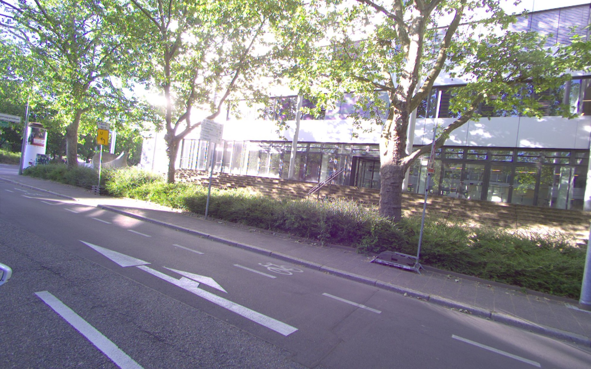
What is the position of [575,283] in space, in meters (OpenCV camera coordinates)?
(5.70, 1.79, 6.22)

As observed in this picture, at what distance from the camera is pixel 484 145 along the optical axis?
18.0 m

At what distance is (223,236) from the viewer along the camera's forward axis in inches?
345

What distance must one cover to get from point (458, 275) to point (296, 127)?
49.8 feet

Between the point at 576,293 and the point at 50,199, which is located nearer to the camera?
the point at 576,293

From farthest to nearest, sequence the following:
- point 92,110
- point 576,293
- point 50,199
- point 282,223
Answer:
point 92,110
point 50,199
point 282,223
point 576,293

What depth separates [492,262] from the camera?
7.03 m

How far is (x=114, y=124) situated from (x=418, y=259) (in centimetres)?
2209

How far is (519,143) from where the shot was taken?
1713cm

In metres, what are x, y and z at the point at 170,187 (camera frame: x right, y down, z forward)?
(-5.66, -0.24, 13.58)

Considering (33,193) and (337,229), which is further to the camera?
(33,193)

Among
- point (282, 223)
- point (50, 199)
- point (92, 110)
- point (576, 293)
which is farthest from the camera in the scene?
point (92, 110)

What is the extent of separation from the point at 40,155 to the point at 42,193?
11.4m

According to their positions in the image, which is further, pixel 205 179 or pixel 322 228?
pixel 205 179

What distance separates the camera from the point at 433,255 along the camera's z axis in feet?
24.4

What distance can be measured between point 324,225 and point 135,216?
668cm

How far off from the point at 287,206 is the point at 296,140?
461 inches

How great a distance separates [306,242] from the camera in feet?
30.1

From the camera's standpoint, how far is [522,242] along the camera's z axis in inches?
297

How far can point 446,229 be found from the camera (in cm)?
848

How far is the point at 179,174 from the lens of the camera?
2476 cm

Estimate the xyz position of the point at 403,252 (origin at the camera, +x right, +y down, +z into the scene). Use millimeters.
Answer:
(2736, 1474, 7830)

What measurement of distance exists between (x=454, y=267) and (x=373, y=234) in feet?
6.59
